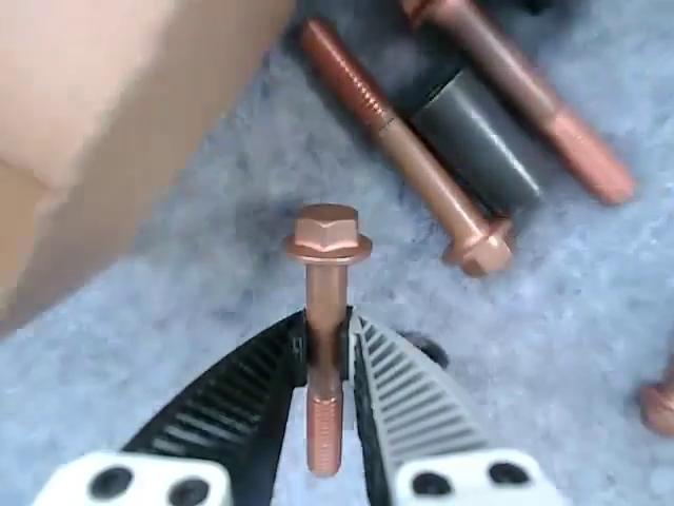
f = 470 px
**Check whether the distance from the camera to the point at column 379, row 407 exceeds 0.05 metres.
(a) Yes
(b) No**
(a) Yes

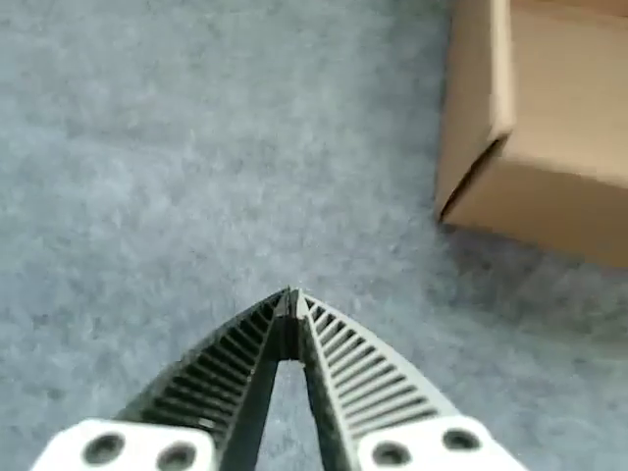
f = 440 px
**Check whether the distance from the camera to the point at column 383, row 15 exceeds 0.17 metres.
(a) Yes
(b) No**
(a) Yes

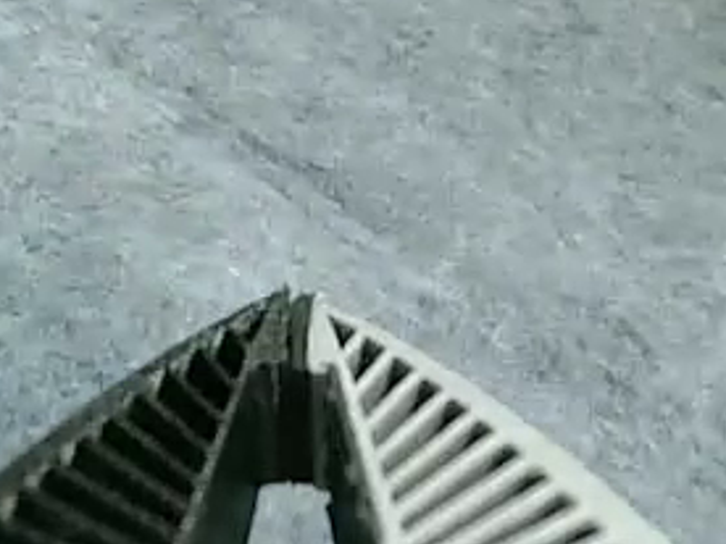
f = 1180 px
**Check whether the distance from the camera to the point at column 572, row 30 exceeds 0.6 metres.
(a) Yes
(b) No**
(b) No

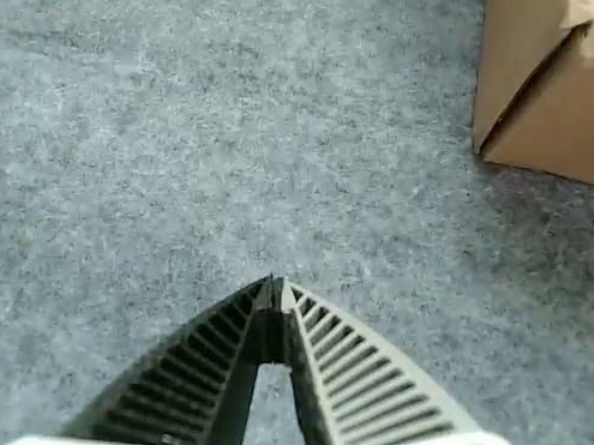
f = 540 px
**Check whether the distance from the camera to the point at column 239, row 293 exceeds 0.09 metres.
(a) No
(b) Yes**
(b) Yes

